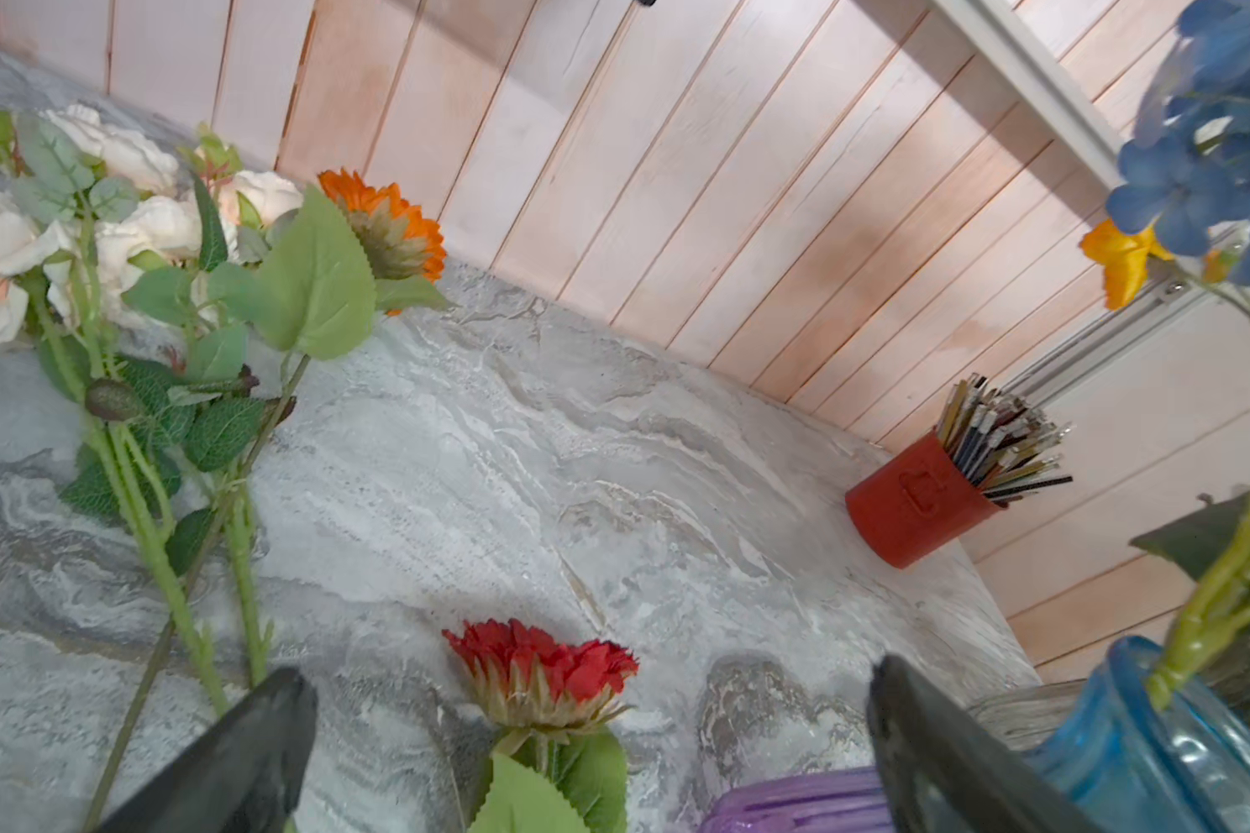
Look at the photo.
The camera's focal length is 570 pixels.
[request] To move the broad leaf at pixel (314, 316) off the picture by the shortest route, should it be slid right or left?
[reply] Left.
[request] Tapping the broad leaf on its left edge sends it which way, away from the centre or toward the centre of the image?
[reply] Toward the centre.
[request] If the red flower at pixel (544, 683) is ranked as less distant from the camera than the red-orange sunflower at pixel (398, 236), is that ranking wrong or correct?
[reply] Correct.
[request] Panning which way, left or right, would be a mistake if you want the red-orange sunflower centred in the shot?
[reply] Right.
